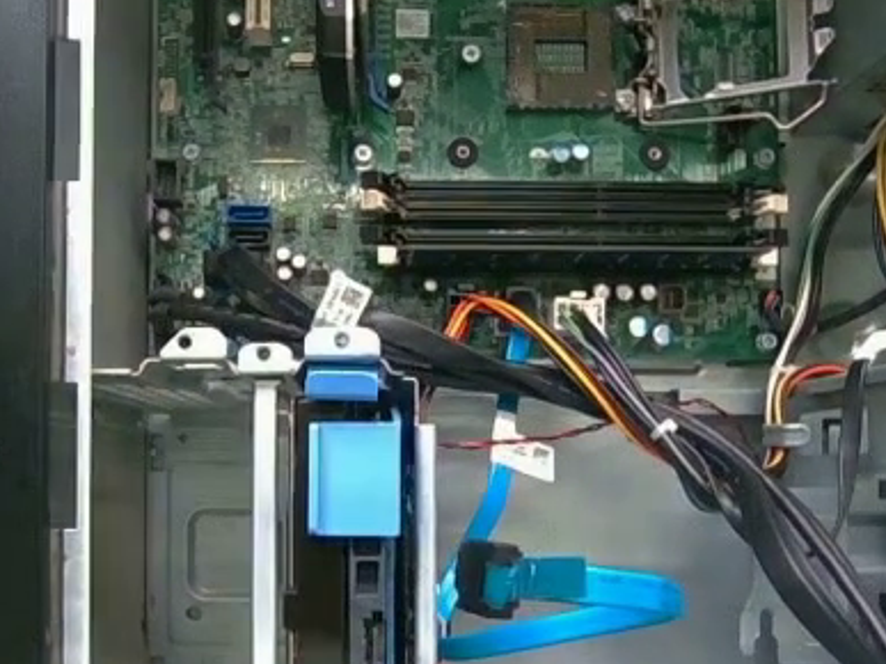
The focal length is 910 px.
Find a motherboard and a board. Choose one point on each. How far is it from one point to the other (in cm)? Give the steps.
Motherboard: at (420, 92), depth ≈ 35.4 cm
Board: at (248, 133), depth ≈ 35.2 cm
Gap across the image ≈ 6.9 cm
Depth gap = 35.4 - 35.2 = 0.2 cm
Straight-line distance = √(gap across the image² + depth gap²) = √(6.9² + 0.2²) = 6.9 cm
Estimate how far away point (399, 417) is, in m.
0.217
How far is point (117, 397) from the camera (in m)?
0.290
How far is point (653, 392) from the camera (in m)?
0.362
